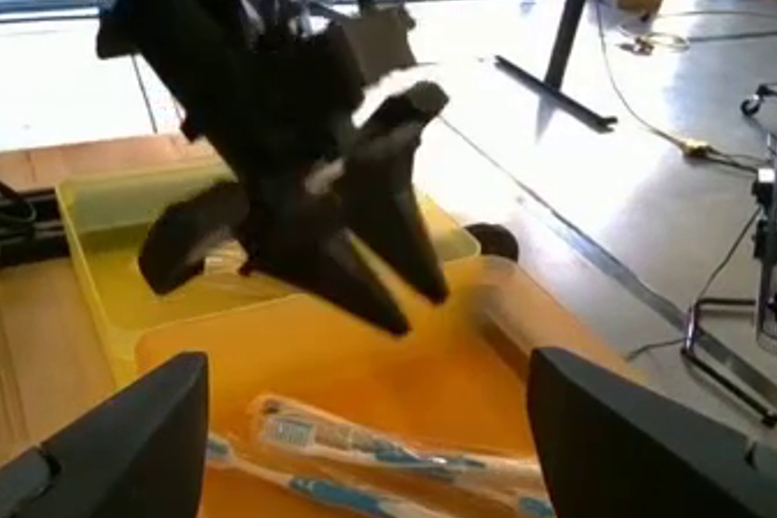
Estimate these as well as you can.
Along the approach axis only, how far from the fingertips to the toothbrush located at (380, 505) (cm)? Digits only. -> 22.3
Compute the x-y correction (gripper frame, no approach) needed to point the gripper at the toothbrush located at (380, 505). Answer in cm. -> right by 2.5, down by 20.8
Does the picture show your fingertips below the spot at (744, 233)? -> yes
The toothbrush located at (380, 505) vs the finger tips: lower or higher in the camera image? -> lower
